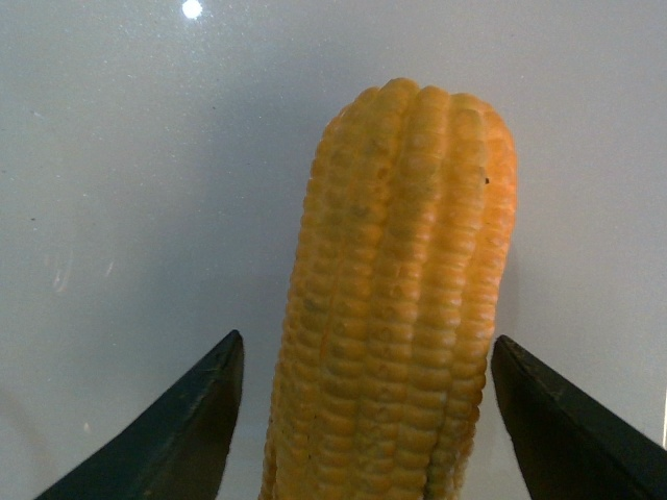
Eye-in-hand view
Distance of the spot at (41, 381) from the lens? The estimated depth of the spot at (41, 381) from the camera is 13.3 cm.
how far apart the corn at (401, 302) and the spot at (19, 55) The distance of the corn at (401, 302) from the spot at (19, 55) is about 14.3 cm.
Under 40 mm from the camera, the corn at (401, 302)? no
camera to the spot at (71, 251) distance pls The spot at (71, 251) is at a depth of 13.2 cm.
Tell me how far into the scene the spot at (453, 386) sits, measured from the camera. The camera is separated from the spot at (453, 386) by 8.1 cm.
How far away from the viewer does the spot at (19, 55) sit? The distance from the camera to the spot at (19, 55) is 13.0 cm.
